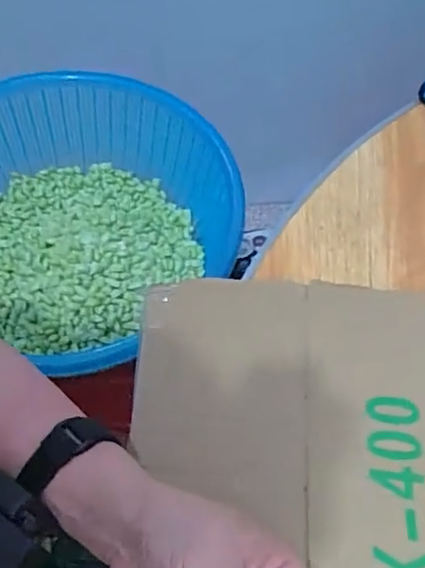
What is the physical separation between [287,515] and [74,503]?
0.131 metres

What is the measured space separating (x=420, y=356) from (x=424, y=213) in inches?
5.24

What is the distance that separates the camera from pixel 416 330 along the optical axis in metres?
0.416

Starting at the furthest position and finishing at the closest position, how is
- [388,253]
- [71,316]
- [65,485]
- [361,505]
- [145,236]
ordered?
[145,236] → [71,316] → [388,253] → [361,505] → [65,485]

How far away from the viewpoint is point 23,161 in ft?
2.525

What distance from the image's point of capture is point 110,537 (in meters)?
0.288

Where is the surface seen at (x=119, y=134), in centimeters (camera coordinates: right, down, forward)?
(-12.1, -19.0, 75.3)

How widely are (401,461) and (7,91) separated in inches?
24.31

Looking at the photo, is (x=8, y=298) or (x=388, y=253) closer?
(x=388, y=253)

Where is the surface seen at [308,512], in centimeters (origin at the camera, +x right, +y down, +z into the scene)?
(5.9, 14.1, 34.7)

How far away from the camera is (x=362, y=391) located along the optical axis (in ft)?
1.275

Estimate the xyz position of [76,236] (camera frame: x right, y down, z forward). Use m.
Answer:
(-0.161, -0.056, 0.675)

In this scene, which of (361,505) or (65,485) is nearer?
(65,485)

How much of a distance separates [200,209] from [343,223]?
356mm

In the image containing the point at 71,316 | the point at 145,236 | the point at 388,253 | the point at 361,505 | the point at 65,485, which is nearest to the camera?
the point at 65,485

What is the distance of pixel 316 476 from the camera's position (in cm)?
35.9

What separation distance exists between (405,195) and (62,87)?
0.443m

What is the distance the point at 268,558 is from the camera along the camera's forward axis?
0.274 meters

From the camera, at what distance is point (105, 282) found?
64.2 cm

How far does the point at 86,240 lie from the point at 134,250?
57mm

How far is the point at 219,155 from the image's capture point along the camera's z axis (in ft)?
2.404

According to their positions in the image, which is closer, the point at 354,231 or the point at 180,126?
the point at 354,231

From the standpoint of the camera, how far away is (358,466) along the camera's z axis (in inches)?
14.33
